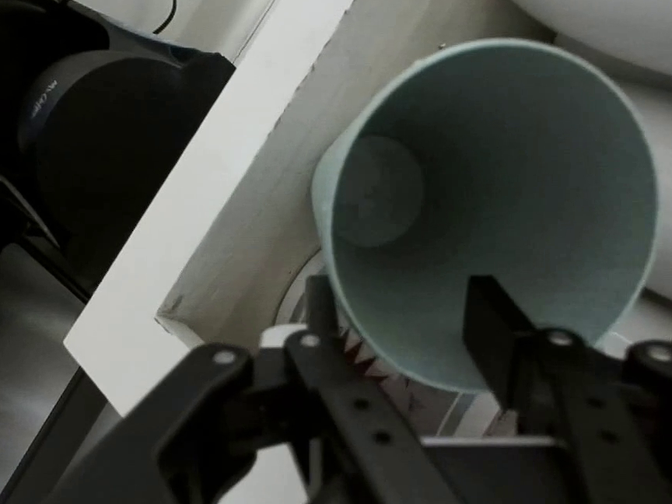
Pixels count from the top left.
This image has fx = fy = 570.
- shallower of the cup at (499, 196) and point (575, 405): Point (575, 405).
- nearest to cam (point (201, 63)|point (270, 197)): Point (270, 197).
- measured depth of point (392, 418): 9.4 centimeters.
- point (311, 374) distance to camera: 11.1 centimeters.
- point (35, 260) depth value: 56.8 centimeters.
- camera range to point (593, 148): 16.7 centimeters.
- Euclidean the cup at (499, 196)–point (311, 374): 13.8 centimeters.
